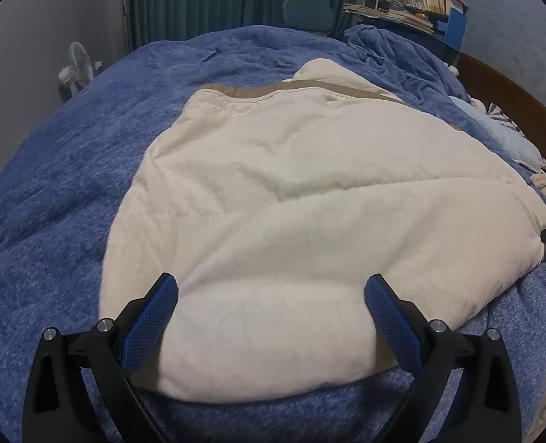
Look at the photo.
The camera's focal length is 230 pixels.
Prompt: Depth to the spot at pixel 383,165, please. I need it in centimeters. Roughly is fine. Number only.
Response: 14

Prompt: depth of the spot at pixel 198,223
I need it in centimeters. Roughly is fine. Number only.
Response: 12

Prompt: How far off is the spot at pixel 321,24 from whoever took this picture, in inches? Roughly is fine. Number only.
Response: 42

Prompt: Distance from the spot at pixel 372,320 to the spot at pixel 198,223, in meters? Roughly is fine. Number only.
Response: 0.10

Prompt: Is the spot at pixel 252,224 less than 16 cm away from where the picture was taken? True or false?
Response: true

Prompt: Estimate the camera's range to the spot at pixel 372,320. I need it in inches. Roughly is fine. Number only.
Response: 4

